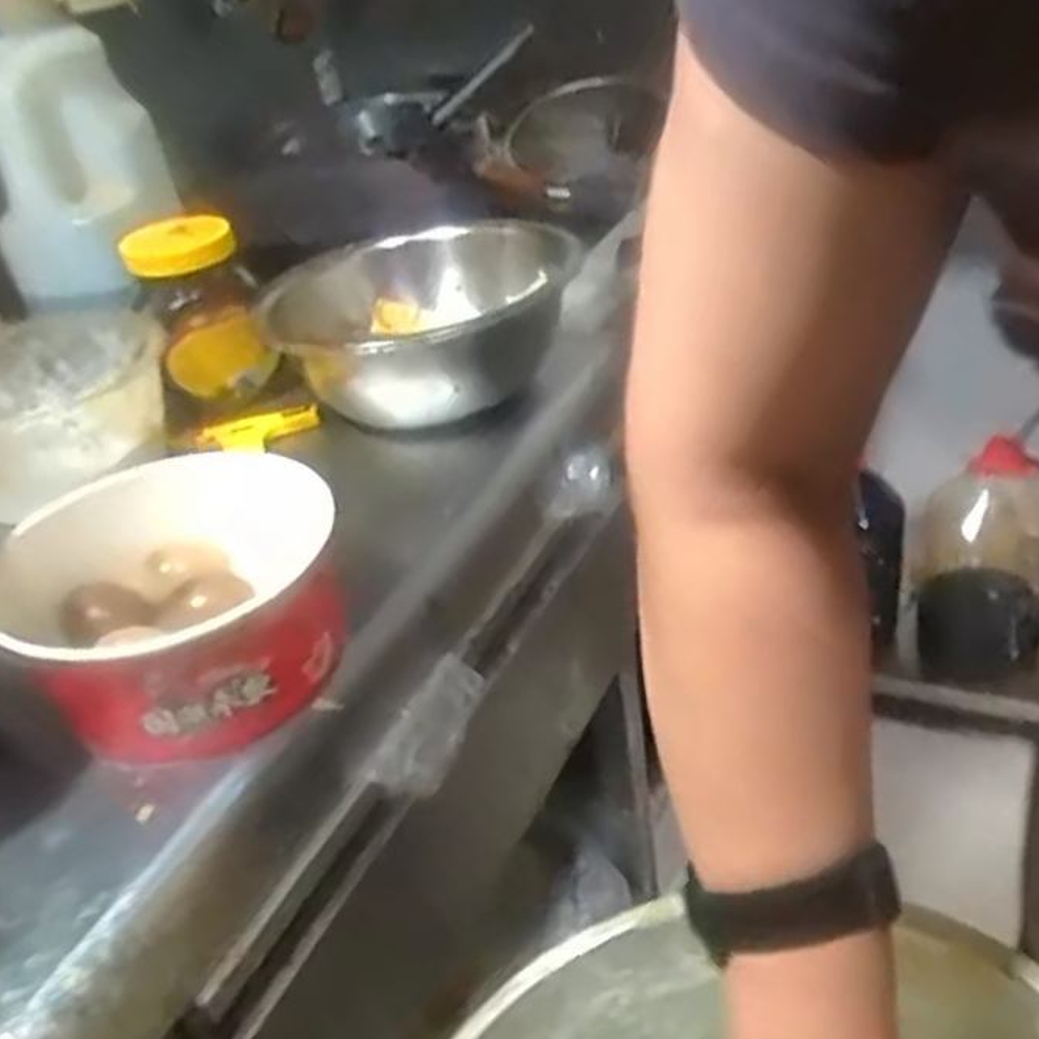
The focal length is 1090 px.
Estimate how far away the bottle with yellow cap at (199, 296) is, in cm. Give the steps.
Edges: (169, 216), (240, 400)
Actual span ≈ 13.3 cm
Span in pixels = sqrt((240 - 169)^2 + (400 - 216)^2) = 197 px
Depth = focal length * actual span / span in pixels = 1090 * 13.3 / 197 = 73.6 cm
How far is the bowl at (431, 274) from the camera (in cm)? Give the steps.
Edges: (258, 319), (583, 255)
Actual span ≈ 22.4 cm
Span in pixels = sqrt((583 - 258)^2 + (319 - 255)^2) = 331 px
Depth = focal length * actual span / span in pixels = 1090 * 22.4 / 331 = 73.8 cm
